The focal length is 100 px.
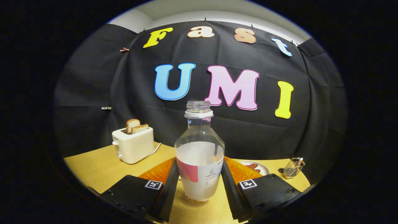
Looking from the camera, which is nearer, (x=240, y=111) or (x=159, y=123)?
(x=240, y=111)

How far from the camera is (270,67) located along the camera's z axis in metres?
0.52

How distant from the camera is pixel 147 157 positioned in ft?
1.47

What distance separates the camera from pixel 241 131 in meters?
0.61

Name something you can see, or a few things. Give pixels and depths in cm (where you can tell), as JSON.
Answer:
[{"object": "clear bottle", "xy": [199, 149]}, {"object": "round coaster", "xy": [188, 202]}, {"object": "wooden table", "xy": [96, 169]}, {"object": "cream toaster", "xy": [133, 148], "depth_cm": 35.5}, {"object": "small wire holder", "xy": [293, 168]}, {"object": "white plate", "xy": [263, 167], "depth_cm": 36.7}]

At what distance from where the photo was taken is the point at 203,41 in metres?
0.59

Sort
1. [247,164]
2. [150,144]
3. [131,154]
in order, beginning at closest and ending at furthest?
[131,154] → [247,164] → [150,144]

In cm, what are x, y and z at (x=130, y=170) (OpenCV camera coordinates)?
(-31.2, 27.2, 29.9)

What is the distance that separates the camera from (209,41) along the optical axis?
1.915ft

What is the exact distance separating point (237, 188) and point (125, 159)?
0.48 meters

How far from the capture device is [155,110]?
720mm

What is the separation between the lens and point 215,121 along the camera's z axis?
0.63m

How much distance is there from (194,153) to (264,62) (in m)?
0.79

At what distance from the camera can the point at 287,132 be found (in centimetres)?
53.5

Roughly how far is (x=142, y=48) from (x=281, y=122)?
4.875 feet

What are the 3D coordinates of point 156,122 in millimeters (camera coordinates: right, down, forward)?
(-353, 62, 730)

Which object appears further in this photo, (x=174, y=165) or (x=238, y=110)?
(x=238, y=110)

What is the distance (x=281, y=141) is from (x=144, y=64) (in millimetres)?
1331
